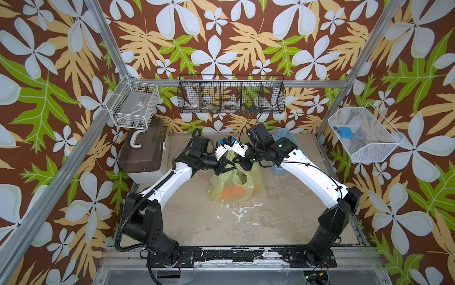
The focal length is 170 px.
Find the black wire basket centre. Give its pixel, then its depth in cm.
(221, 94), 98.8 cm
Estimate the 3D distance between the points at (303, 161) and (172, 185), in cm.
39.1
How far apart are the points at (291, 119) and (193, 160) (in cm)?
81.1
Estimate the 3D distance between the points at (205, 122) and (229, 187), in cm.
53.8
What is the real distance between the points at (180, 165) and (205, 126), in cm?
66.8
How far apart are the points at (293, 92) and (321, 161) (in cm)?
46.5
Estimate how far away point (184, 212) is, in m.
0.886
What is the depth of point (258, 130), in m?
0.569
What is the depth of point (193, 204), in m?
0.912
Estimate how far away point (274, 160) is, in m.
0.540
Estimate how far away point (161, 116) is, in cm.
114.9
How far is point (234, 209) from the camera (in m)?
0.895
